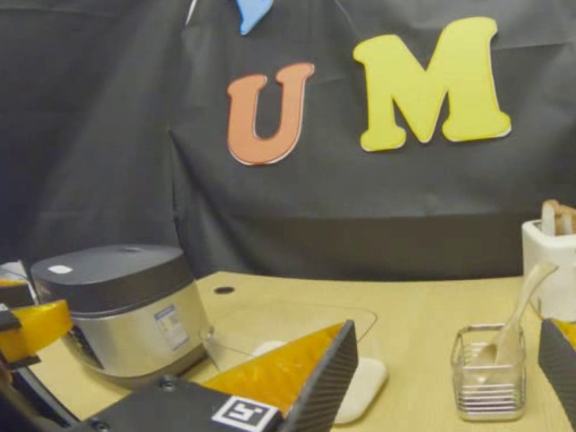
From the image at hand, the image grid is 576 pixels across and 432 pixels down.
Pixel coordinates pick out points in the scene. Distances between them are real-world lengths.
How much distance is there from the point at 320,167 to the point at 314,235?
0.199 metres

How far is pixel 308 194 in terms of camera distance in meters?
0.968

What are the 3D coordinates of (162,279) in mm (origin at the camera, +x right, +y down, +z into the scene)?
(-182, 97, 494)

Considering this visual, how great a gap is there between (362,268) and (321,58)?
2.053ft

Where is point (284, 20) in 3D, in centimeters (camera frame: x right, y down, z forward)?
(-6.4, -65.4, 100.7)

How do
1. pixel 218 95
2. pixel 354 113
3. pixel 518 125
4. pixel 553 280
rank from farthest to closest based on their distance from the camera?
pixel 218 95 > pixel 354 113 > pixel 518 125 > pixel 553 280

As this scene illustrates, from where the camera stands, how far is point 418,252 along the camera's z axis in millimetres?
804

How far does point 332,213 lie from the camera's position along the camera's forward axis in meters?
0.929

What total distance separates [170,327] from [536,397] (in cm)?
46.9

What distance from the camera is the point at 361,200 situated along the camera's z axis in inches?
34.44

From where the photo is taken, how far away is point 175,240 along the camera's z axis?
132.8cm

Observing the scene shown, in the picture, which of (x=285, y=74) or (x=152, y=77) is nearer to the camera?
(x=285, y=74)

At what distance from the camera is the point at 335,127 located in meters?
0.904

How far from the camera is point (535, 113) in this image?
58.9 centimetres

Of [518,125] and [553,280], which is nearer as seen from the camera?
[553,280]

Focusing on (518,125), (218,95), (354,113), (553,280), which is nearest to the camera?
(553,280)

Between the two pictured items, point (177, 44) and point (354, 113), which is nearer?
point (354, 113)

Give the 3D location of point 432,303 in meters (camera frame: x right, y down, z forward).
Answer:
(0.269, 0.196, 0.669)

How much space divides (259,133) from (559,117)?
31.36 inches

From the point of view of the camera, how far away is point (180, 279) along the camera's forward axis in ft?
1.726

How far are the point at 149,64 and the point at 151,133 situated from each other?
0.284 meters

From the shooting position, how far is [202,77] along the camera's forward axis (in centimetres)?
121.3

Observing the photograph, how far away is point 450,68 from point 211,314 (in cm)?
80.5
